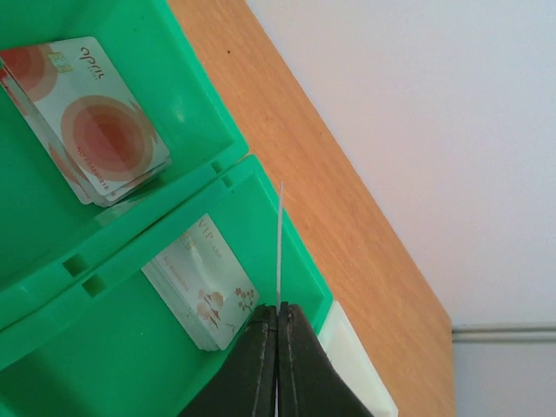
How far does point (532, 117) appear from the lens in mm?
390

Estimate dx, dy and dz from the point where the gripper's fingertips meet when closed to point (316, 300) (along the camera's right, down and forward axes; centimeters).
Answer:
(2.8, 3.2, 14.2)

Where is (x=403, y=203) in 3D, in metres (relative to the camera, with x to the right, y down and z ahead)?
(0.206, -0.004, 0.544)

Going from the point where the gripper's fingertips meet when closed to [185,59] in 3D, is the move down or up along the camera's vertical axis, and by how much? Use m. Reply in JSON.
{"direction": "up", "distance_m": 0.117}

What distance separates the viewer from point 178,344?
22.5 centimetres

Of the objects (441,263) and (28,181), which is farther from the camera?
(441,263)

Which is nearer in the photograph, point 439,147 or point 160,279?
point 160,279

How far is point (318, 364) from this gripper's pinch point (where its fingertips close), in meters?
0.03

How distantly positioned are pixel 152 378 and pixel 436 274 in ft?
1.88

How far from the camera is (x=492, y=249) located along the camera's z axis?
0.55 meters

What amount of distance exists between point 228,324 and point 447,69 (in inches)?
14.33

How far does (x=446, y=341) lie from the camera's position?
2.149 ft

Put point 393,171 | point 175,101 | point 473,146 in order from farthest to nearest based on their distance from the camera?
1. point 393,171
2. point 473,146
3. point 175,101

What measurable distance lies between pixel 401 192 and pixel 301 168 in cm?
20.7

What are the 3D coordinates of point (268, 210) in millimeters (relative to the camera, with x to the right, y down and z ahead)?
(-4, 3, 220)

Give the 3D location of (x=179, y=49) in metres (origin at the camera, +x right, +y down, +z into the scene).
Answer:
(-0.054, -0.088, 0.191)

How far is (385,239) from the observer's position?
0.55 meters

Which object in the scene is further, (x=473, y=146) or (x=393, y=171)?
(x=393, y=171)

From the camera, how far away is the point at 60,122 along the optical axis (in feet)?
0.60

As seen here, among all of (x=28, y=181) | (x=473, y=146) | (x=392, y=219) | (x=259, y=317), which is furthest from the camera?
(x=392, y=219)

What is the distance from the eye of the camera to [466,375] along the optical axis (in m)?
0.67

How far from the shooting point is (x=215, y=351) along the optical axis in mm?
231

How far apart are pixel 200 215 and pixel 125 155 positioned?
0.07 metres

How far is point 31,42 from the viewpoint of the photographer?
18.2cm

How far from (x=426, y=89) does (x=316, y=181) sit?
17.2 centimetres

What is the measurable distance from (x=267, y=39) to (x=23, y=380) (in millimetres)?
408

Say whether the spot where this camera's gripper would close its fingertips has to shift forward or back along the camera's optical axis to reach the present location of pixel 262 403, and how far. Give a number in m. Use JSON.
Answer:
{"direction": "back", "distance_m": 0.037}
